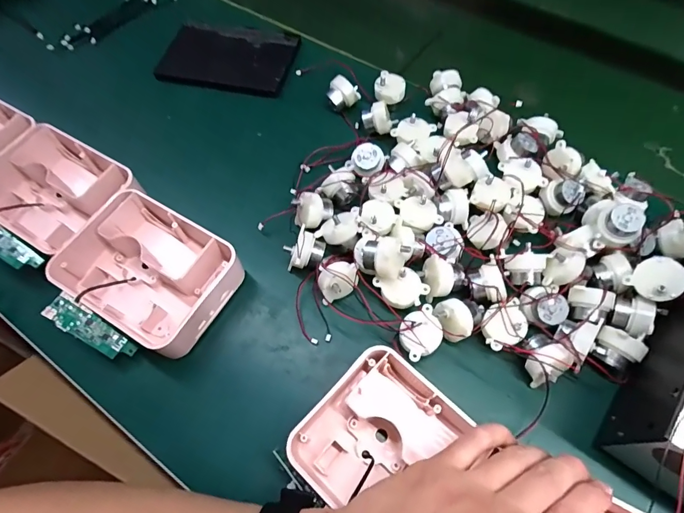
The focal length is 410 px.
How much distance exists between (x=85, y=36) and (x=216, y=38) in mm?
160

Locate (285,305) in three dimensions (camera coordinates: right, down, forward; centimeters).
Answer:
(-4.9, 4.2, 35.4)

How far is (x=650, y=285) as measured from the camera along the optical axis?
0.996ft

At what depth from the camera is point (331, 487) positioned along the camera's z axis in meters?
0.285

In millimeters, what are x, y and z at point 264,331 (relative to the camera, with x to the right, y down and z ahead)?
(-64, 62, 343)

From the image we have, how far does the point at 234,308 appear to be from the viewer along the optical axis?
359 millimetres

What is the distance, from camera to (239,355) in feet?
1.105

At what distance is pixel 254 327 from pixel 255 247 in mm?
84

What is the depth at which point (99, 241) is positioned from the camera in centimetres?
35.8

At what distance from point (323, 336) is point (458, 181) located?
0.175 metres

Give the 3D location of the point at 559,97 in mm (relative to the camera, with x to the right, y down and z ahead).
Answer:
(271, -199, 517)

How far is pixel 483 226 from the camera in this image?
0.346m

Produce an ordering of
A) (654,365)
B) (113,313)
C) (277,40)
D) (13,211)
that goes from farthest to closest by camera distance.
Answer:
(277,40)
(13,211)
(113,313)
(654,365)

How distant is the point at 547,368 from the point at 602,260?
0.363 ft

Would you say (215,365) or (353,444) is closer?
(353,444)

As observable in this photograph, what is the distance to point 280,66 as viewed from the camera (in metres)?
0.473

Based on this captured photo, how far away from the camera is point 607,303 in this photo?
0.321 metres

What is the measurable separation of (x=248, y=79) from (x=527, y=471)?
1.473 ft

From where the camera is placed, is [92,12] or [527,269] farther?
[92,12]

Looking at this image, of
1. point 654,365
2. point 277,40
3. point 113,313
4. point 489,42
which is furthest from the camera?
point 489,42

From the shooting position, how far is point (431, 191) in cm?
36.7

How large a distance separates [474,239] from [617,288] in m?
0.115

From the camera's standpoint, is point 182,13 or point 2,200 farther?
point 182,13
